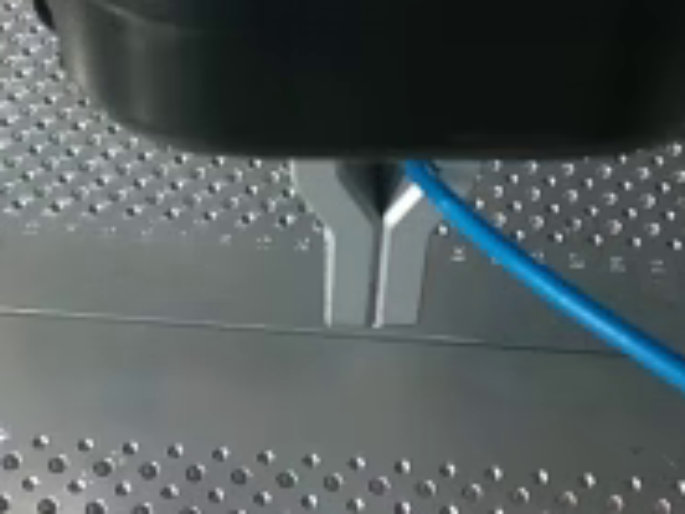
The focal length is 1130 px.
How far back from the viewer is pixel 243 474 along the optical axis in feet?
1.617

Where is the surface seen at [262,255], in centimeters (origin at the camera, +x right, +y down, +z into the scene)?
(-4.1, -0.1, 57.0)

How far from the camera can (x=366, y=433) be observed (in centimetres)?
50.8

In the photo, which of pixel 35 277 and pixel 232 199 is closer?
pixel 35 277

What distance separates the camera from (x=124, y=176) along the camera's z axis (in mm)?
600

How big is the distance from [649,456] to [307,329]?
0.541ft

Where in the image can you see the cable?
[679,374]

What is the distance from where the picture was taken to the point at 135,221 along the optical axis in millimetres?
580

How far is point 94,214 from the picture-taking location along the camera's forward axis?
58.3 cm

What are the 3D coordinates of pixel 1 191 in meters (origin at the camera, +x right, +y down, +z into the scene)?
(-0.179, -0.034, 0.588)

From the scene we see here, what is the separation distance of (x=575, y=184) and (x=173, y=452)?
10.35 inches

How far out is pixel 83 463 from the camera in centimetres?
48.9

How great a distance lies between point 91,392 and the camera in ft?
1.681

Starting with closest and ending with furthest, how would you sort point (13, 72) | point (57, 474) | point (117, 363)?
1. point (57, 474)
2. point (117, 363)
3. point (13, 72)

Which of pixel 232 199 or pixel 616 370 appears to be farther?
pixel 232 199

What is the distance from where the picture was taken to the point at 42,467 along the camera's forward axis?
1.597ft

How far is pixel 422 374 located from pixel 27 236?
0.695 feet

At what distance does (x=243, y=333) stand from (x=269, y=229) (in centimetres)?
6.7
